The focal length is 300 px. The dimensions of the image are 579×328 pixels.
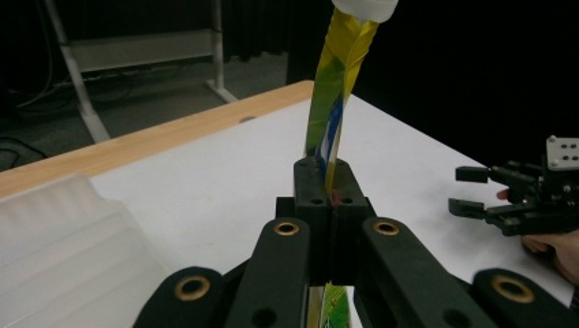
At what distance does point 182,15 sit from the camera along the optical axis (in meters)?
1.64

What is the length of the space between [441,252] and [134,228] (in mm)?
353

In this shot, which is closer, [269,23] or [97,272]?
[97,272]

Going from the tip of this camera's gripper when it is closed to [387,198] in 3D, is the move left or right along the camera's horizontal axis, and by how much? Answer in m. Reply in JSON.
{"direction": "right", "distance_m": 0.131}

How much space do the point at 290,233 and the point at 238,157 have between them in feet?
1.29

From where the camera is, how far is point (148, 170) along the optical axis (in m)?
0.41

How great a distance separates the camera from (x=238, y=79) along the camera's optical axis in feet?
6.72

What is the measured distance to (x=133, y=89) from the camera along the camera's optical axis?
1750mm

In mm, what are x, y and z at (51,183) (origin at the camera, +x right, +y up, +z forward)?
(-211, -17, 260)

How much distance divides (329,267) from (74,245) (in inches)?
10.27

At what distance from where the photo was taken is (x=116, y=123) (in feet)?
4.89

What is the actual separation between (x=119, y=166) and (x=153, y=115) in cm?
127.2

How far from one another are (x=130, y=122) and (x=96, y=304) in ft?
4.84

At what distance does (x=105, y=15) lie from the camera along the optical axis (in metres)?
1.45

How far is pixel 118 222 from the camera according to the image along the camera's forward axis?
0.28m

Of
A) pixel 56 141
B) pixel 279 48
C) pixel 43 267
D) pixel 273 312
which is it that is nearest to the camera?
pixel 273 312

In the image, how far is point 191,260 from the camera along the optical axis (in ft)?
1.05

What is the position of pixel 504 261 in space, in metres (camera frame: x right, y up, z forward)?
(0.270, -0.122, 0.369)

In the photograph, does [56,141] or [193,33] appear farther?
[193,33]

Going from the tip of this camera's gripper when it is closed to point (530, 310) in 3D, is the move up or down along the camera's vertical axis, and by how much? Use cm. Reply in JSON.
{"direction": "down", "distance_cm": 1.8}

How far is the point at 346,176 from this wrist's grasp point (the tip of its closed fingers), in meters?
0.02

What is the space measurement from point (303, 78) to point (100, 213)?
1.24 metres

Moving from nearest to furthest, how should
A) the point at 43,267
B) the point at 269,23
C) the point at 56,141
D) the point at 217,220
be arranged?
the point at 43,267, the point at 217,220, the point at 56,141, the point at 269,23

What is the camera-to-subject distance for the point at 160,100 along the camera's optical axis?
5.574ft

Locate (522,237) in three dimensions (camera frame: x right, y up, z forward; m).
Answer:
(0.318, -0.100, 0.402)

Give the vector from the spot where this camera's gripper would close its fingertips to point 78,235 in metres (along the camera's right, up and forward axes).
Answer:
(-0.195, -0.055, 0.144)

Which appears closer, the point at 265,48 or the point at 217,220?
the point at 217,220
